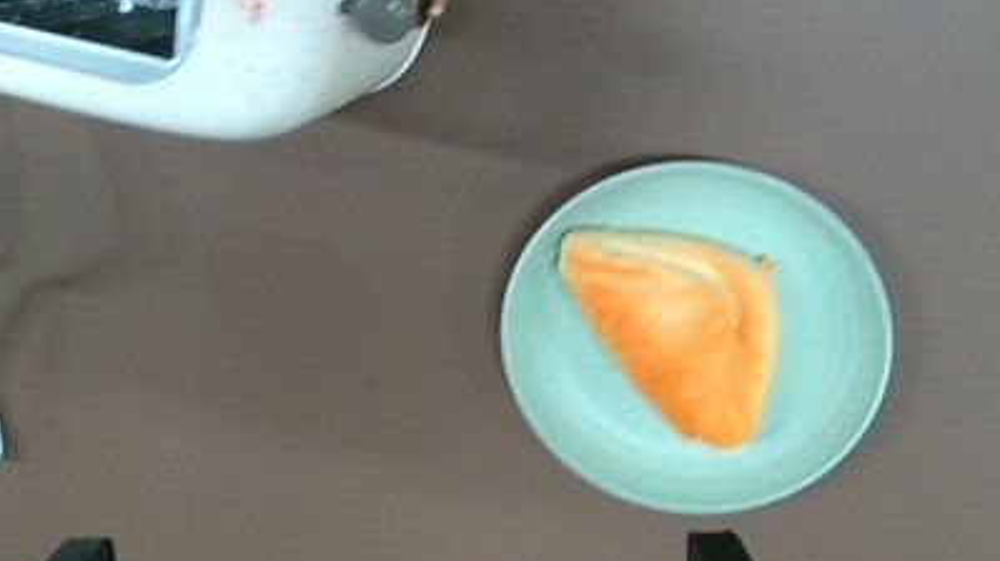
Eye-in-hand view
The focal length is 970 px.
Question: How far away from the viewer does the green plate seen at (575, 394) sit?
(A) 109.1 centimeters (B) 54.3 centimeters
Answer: B

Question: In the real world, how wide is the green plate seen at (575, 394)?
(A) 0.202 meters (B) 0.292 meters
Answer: A

